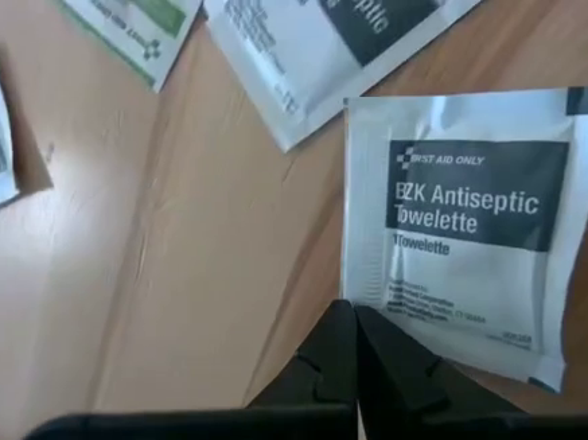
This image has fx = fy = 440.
width of the white antiseptic towelette packet at x=471, y=230 = 1.9 inches
